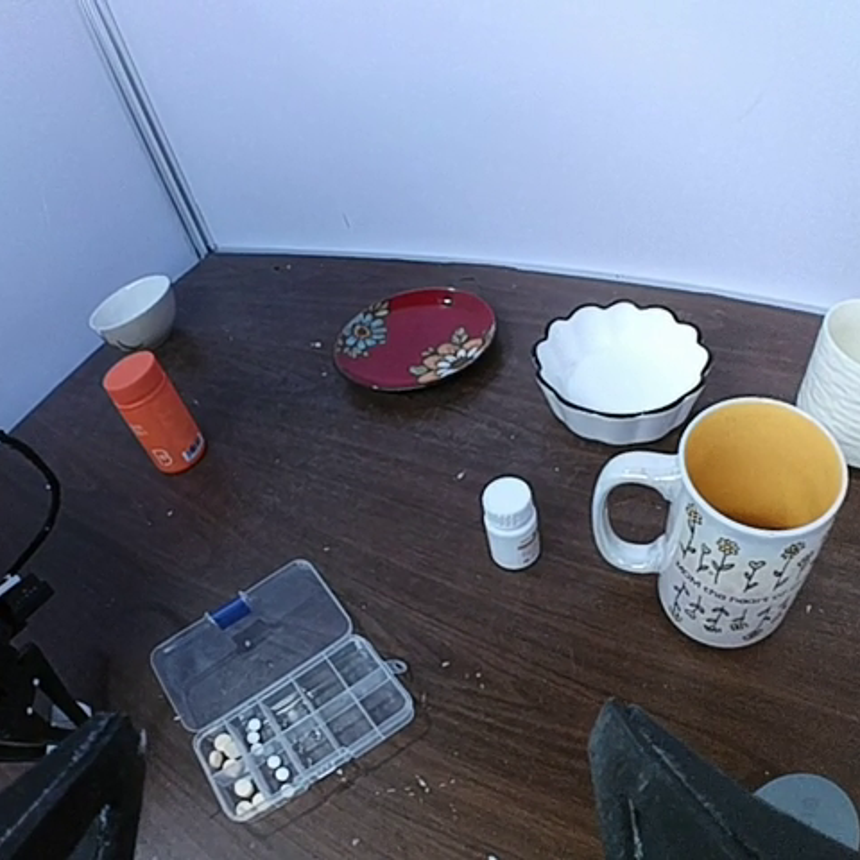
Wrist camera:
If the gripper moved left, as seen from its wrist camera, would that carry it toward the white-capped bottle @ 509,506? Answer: no
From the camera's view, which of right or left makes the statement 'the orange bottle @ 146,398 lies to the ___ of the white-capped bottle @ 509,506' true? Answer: left
